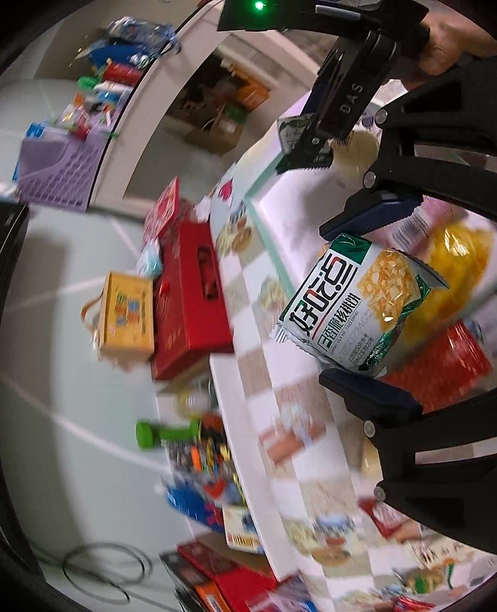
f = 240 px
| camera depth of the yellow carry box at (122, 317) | 0.48m |
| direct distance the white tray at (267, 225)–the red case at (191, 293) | 0.22m |
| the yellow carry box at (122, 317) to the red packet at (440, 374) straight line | 0.58m |
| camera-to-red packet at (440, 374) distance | 0.15m |
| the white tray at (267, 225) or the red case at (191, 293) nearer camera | the white tray |
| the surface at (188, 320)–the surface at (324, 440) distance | 0.31m |
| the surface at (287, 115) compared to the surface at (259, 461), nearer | the surface at (259, 461) |
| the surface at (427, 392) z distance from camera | 0.15m |
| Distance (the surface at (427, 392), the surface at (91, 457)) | 0.62m |
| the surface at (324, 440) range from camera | 0.22m |
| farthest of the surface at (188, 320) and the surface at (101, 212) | the surface at (101, 212) |
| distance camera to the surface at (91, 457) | 0.34m |
